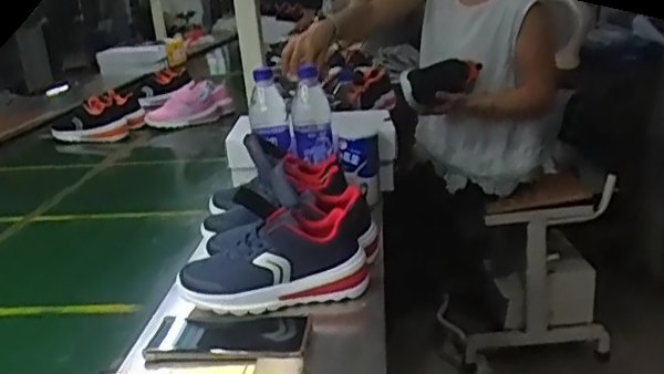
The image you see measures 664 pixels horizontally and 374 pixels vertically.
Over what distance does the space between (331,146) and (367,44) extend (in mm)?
1272

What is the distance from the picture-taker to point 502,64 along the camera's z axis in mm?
1434

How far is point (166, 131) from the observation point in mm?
1876

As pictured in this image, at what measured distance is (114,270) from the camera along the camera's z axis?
1136mm

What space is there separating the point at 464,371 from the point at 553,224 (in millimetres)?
612

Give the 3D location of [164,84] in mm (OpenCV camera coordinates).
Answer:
(-576, -352, 2228)

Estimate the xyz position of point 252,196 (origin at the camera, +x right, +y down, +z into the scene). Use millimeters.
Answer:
(-89, 11, 727)

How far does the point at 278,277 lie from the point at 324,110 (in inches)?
14.11

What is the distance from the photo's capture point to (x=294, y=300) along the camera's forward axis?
0.744 metres

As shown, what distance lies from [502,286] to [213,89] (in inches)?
41.69

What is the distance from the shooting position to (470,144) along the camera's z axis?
1.640 metres

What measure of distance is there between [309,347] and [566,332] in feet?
5.632

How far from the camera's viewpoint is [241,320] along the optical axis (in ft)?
2.398

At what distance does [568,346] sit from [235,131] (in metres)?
1.530

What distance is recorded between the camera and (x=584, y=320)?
6.991 ft

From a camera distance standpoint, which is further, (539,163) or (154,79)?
(154,79)

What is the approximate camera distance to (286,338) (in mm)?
754

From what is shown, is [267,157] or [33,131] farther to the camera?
[33,131]

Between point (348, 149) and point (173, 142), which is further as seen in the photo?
point (173, 142)

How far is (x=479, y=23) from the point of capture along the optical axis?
132.4 cm

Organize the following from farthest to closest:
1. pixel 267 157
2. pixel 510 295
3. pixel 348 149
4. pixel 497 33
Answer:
pixel 510 295 → pixel 497 33 → pixel 348 149 → pixel 267 157

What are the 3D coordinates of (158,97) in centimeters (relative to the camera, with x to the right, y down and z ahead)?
(-60.3, -31.0, 225.8)

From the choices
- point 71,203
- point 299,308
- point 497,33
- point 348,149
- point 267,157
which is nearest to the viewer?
point 299,308
